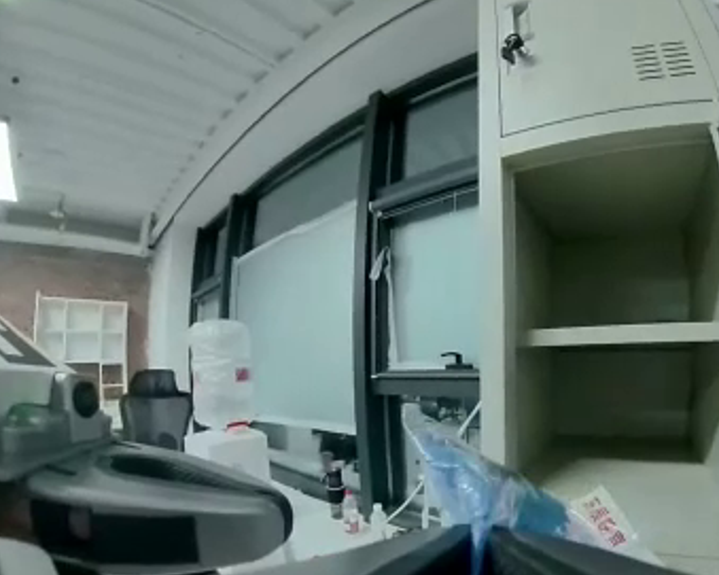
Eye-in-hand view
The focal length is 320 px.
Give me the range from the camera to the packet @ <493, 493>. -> 9.0 centimeters.
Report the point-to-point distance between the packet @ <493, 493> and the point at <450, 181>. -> 135.7 centimeters.
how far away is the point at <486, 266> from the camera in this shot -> 35.4 centimeters.
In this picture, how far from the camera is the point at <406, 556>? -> 6.6 centimeters.
